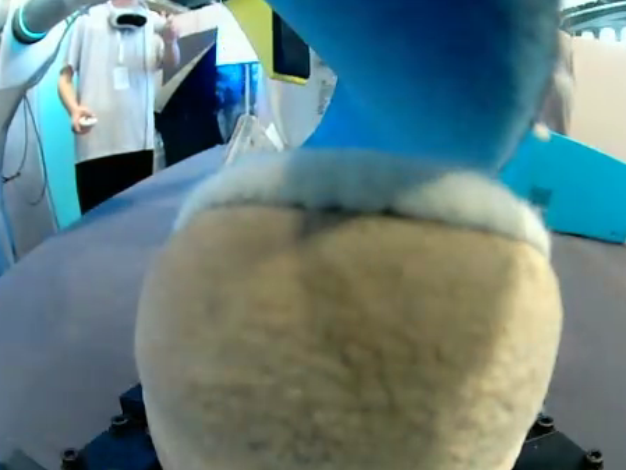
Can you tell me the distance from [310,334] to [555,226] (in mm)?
448

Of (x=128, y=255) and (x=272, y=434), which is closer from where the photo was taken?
(x=272, y=434)

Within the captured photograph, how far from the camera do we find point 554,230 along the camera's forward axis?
1.065 ft

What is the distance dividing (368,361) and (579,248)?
0.425 meters

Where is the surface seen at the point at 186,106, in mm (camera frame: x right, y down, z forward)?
(-851, -867, 1703)

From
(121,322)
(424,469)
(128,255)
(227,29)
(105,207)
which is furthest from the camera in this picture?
(227,29)

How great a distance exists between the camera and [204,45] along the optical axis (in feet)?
4.721

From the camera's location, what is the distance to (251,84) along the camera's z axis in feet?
5.937

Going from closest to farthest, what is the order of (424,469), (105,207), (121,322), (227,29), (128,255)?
(424,469)
(121,322)
(128,255)
(105,207)
(227,29)

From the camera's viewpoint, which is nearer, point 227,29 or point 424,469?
point 424,469

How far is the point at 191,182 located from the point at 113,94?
880mm

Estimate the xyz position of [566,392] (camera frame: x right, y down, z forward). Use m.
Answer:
(0.148, 0.089, 0.104)

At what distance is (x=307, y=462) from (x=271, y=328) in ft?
0.067

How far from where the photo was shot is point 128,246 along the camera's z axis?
27.1 cm

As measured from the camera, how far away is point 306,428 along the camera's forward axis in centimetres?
3.4

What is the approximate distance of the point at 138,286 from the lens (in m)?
0.207

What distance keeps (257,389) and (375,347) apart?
1.7 centimetres

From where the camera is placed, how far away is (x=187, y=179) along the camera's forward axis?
1.696 ft

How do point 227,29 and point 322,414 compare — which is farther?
point 227,29

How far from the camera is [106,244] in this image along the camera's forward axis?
0.275 metres

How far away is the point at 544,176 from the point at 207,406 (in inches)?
16.70

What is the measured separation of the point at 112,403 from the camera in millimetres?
110

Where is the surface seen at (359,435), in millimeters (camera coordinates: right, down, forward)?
(6, 27, 33)
